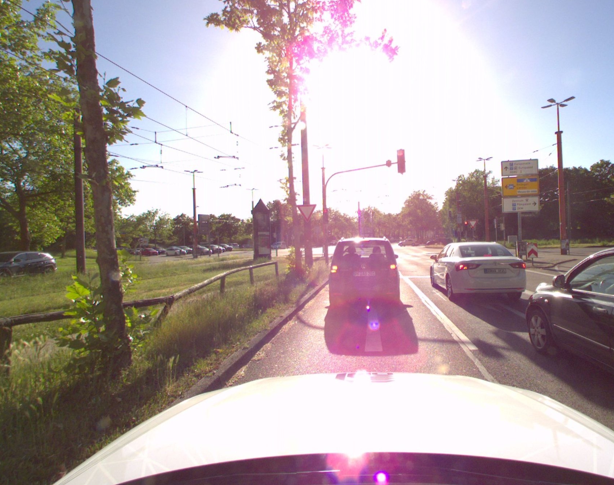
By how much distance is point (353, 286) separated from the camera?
26.3 feet

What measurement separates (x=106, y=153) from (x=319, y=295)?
6930 mm

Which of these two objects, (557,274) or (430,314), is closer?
(557,274)

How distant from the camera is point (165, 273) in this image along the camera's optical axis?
19.5m

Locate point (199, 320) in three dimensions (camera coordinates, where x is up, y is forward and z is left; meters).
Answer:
(-1.17, 5.65, 1.57)

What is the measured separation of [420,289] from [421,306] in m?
2.75

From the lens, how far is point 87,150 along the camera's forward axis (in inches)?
157

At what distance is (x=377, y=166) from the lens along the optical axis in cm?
1718

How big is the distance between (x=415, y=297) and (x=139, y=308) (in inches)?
268

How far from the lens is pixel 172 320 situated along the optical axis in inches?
219

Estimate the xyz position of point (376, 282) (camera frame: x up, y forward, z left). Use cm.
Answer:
(-90, 791, -163)

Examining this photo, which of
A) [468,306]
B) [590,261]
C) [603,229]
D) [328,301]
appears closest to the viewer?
[590,261]

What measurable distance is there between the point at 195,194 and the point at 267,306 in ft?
163

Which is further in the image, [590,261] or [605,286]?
[590,261]

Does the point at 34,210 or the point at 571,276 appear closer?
the point at 571,276

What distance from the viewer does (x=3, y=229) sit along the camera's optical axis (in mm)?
40920

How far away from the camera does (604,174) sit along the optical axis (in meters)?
56.4

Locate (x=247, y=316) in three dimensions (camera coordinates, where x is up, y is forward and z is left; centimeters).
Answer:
(-135, 671, 103)

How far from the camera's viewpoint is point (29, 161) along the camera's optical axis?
85.4 feet

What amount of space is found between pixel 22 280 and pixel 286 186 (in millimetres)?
12170

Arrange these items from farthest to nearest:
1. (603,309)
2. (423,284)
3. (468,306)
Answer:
(423,284)
(468,306)
(603,309)

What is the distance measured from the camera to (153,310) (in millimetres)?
4496

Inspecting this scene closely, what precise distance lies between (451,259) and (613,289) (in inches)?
215
